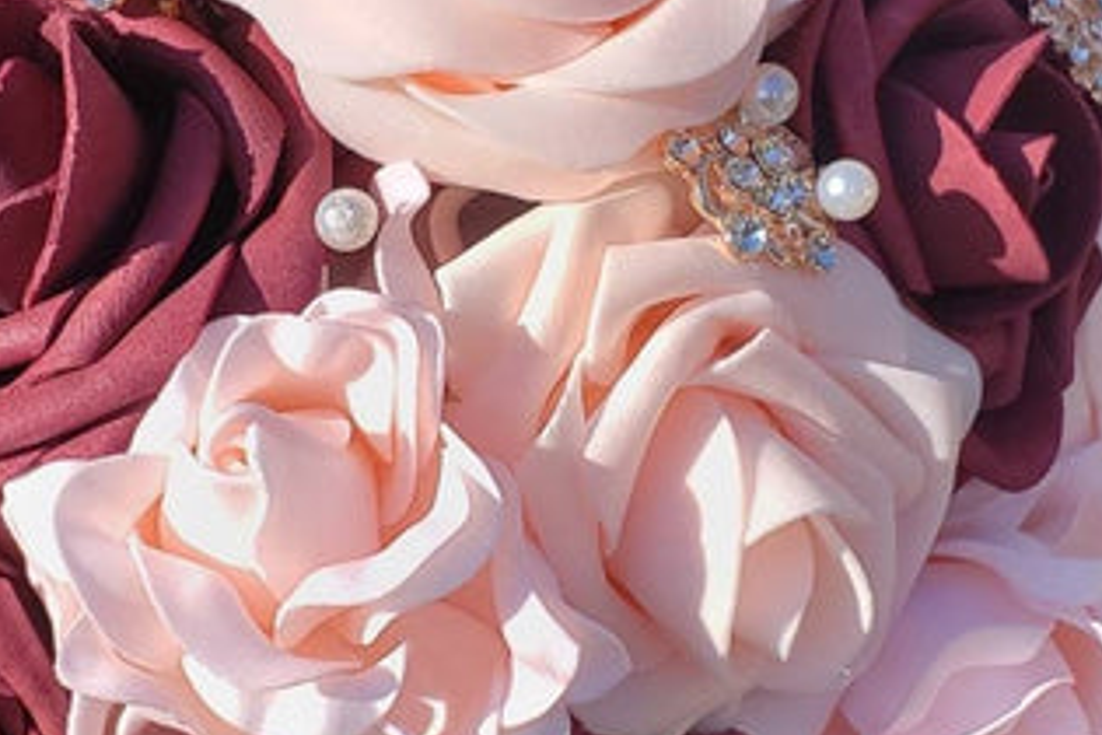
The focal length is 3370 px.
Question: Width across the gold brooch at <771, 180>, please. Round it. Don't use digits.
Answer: Two centimetres.

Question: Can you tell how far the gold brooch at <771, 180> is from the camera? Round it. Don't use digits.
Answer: Forty centimetres.

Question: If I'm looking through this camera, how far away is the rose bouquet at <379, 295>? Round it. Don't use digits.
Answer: Thirty-nine centimetres.

